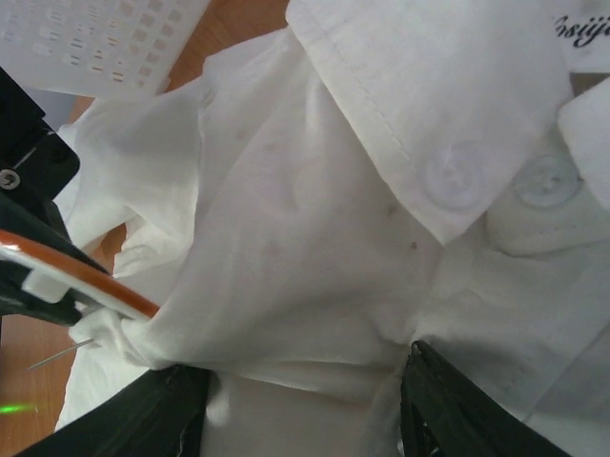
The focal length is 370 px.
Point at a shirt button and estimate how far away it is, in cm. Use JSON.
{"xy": [547, 181], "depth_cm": 8.9}
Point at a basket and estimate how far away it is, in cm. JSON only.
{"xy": [115, 49], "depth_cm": 22.8}
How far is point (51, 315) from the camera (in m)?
0.080
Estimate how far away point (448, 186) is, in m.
0.093
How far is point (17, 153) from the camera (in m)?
0.136
